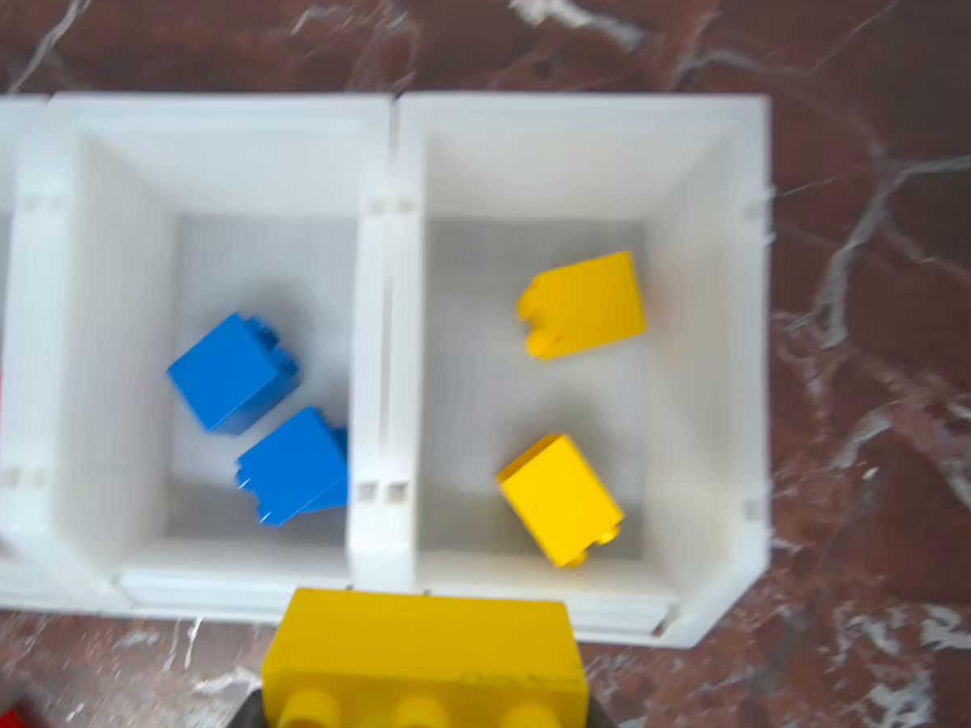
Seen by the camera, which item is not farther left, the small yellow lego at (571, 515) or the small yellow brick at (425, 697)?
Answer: the small yellow lego
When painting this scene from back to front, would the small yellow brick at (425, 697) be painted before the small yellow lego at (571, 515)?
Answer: no
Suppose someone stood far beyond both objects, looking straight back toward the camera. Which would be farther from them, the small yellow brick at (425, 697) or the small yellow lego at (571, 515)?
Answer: the small yellow brick
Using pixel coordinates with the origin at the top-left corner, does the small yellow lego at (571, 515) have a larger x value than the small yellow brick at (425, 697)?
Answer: yes
